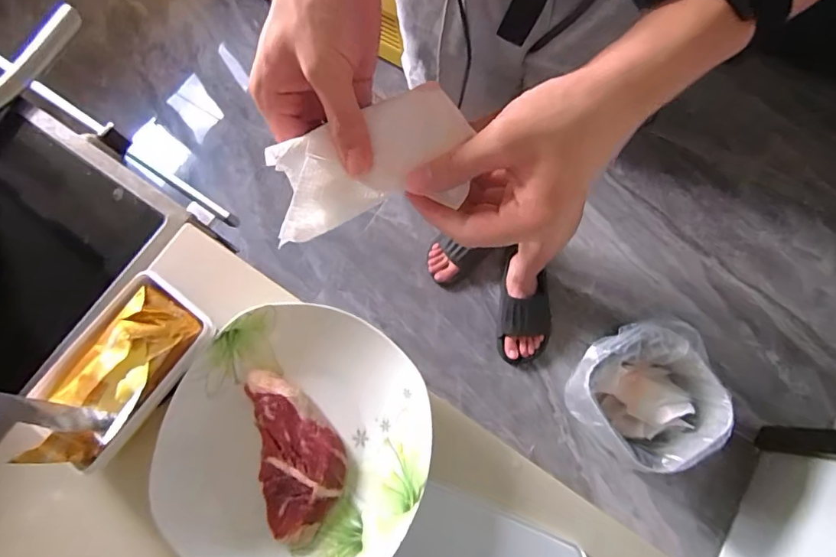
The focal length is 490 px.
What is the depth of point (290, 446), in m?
0.356
